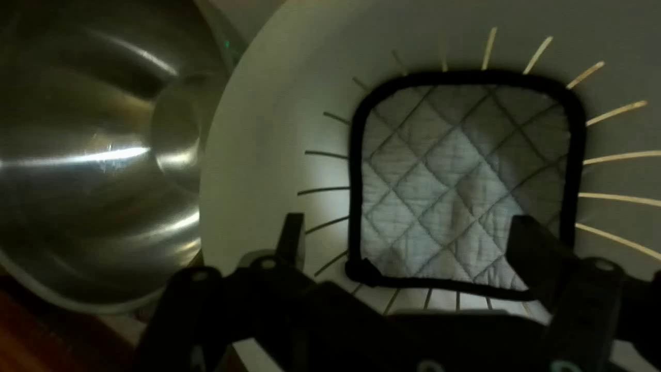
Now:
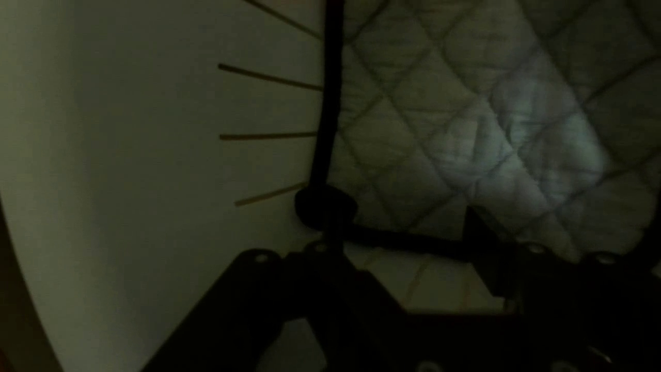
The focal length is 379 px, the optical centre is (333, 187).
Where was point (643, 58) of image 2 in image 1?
[538, 167]
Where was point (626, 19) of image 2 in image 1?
[526, 147]
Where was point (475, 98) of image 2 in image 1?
[448, 190]
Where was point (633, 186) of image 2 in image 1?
hidden
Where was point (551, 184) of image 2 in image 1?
[500, 238]
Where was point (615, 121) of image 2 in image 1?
[530, 201]
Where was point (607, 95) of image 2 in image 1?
[523, 187]
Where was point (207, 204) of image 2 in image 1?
hidden
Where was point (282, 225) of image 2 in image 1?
hidden
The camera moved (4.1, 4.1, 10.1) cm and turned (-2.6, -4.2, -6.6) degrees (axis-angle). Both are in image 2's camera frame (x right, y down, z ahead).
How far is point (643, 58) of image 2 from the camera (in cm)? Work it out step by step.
In image 1: (538, 167)
Lens distortion: small
Corrected for the turn = (538, 167) rotated by (2.6, 4.2, 6.6) degrees = (578, 175)
Parallax in y = 175 − 58 = 117 px
Pixels from centre = 175 − 187 = -12 px
Depth = (focal length × move down − pixels from centre × move ahead) ÷ parallax = (379 × 4.1 − (-12) × 10.1) ÷ 117 = (1553.9 − (-121.2)) ÷ 117 = 1675.1 ÷ 117 = 14.3 cm
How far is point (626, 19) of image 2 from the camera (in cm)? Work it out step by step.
In image 1: (526, 147)
Lens distortion: small
Corrected for the turn = (526, 147) rotated by (2.6, 4.2, 6.6) degrees = (568, 153)
Parallax in y = 153 − 19 = 134 px
Pixels from centre = 153 − 187 = -34 px
Depth = (focal length × move down − pixels from centre × move ahead) ÷ parallax = (379 × 4.1 − (-34) × 10.1) ÷ 134 = (1553.9 − (-343.4)) ÷ 134 = 1897.3 ÷ 134 = 14.2 cm
